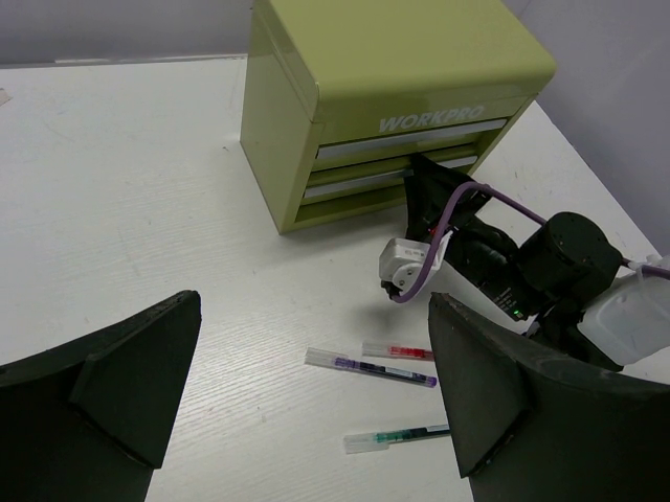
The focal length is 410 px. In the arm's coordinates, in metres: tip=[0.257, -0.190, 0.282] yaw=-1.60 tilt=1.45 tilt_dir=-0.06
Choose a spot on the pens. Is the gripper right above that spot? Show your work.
Pens: at (361, 366)
Spot straight below the gripper: (241, 426)
Error right in the picture ≈ 0.114 m
Error up in the picture ≈ 0.063 m
Picture right, in the arm's axes = (cos(yaw), sin(yaw)) = (cos(-1.60), sin(-1.60)) = (-0.029, -1.000)
Picture up, in the arm's axes = (-sin(yaw), cos(yaw)) = (1.000, -0.029)
Move = error right × picture right + error up × picture up = 0.114 × (-0.029, -1.000) + 0.063 × (1.000, -0.029) = (0.060, -0.116) m
New position = tip + move = (0.257, -0.190) + (0.060, -0.116) = (0.317, -0.306) m
Length of the move = √(0.060² + (-0.116)²) = 0.131 m
Lined up (within 0.02 m)? 0.131 ≥ 0.02, so no
